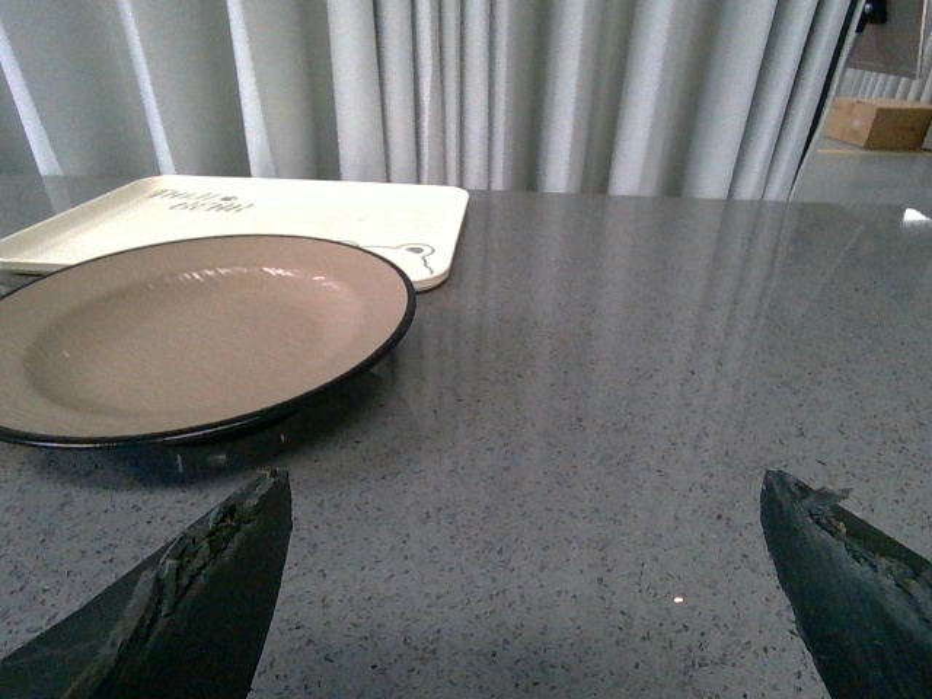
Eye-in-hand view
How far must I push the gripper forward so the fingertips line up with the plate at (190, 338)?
Approximately 21.8 centimetres.
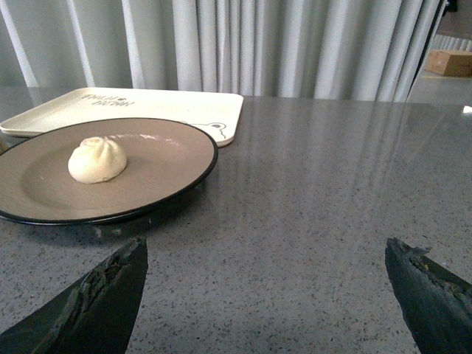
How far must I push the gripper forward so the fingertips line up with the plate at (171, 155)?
Approximately 24.5 centimetres.
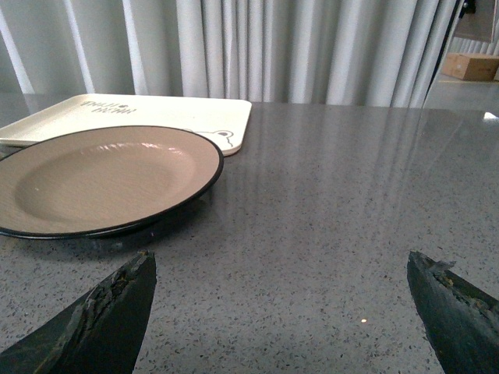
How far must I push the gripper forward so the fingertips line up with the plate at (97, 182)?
Approximately 21.6 centimetres.
